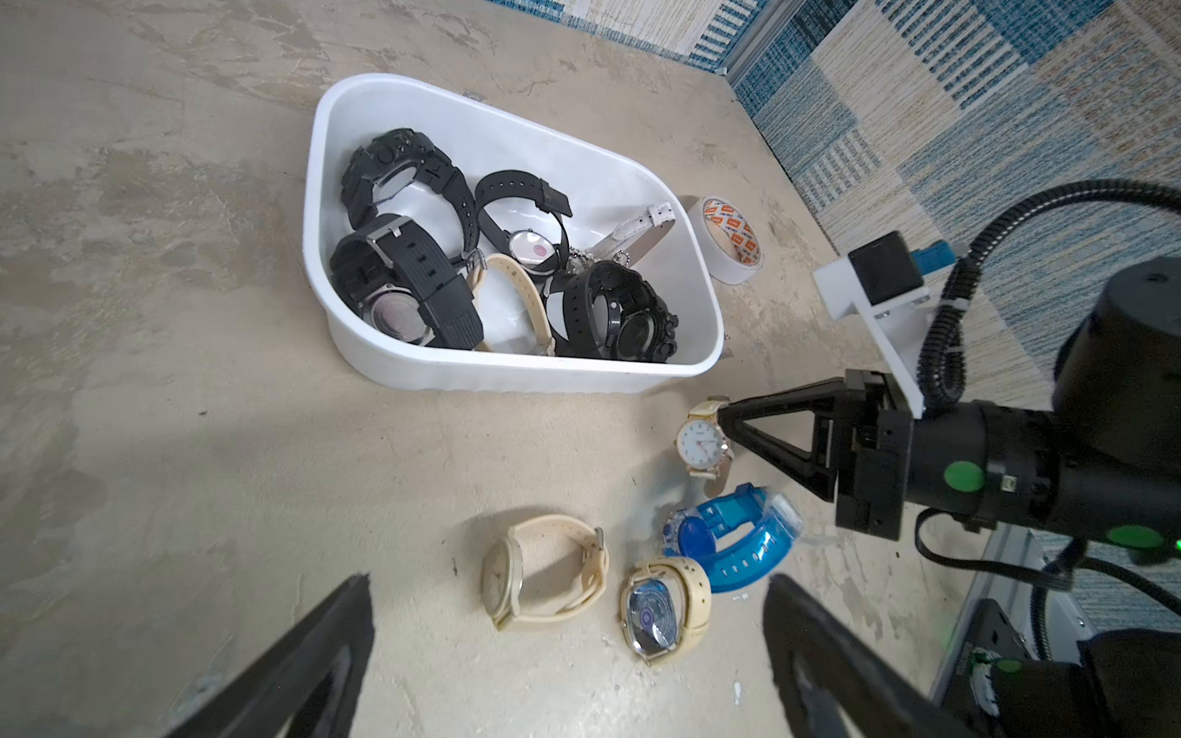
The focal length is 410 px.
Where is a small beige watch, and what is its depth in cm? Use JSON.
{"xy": [703, 444], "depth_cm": 27.9}
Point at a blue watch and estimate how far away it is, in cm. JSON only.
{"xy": [740, 564], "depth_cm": 20.8}
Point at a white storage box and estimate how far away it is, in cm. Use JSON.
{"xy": [486, 139], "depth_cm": 26.6}
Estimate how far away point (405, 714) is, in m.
0.169
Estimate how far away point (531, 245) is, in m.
0.302
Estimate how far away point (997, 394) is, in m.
0.520
